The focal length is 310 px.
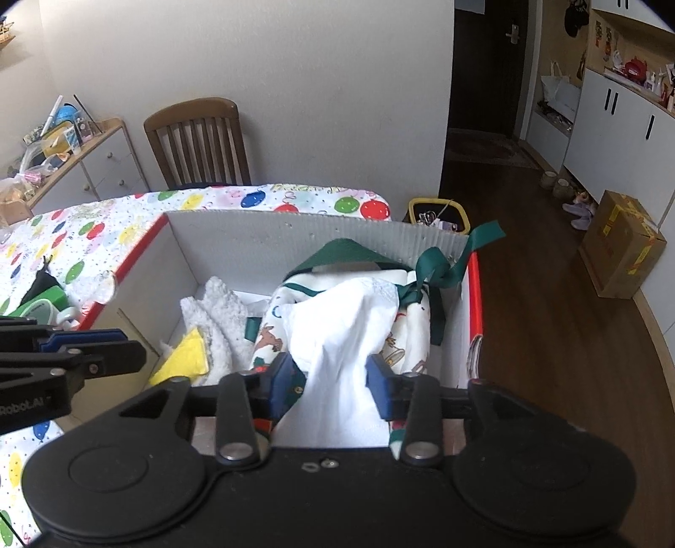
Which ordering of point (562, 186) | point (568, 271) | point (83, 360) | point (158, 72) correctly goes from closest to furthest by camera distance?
point (83, 360), point (158, 72), point (568, 271), point (562, 186)

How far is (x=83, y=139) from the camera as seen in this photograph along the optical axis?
84.7 centimetres

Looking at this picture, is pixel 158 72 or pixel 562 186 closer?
pixel 158 72

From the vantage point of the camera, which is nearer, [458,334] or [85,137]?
[458,334]

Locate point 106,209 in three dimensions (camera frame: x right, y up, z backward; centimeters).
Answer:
(-46.1, 16.1, -51.0)

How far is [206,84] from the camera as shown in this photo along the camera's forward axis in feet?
2.954

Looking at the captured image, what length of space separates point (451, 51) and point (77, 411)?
4.027ft

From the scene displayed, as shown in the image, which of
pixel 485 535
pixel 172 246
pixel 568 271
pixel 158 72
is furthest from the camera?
pixel 568 271

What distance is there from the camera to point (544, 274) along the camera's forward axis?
1.290 m

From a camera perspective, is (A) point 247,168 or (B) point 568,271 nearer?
(A) point 247,168

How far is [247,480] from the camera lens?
0.155ft

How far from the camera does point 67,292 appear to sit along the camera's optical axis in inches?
14.34

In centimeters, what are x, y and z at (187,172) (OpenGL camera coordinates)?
(-60.9, 48.9, -116.7)

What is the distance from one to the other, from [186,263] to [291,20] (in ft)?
3.068

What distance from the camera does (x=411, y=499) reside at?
0.043 metres

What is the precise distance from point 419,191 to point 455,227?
0.215 meters

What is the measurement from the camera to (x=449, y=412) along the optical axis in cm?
8.3

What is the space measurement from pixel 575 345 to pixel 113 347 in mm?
1471

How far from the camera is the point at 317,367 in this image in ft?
0.466

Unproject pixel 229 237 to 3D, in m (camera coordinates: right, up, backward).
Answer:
(-0.093, 0.047, -0.277)

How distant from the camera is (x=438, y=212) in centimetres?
121.1

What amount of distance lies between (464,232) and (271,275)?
96.7cm

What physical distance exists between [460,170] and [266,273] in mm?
2070
